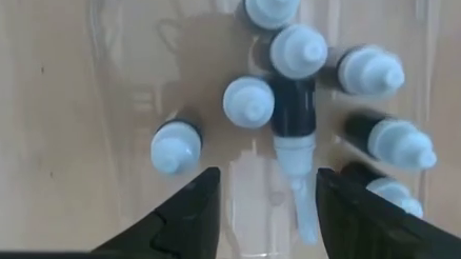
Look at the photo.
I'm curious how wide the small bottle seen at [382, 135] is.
0.6 inches
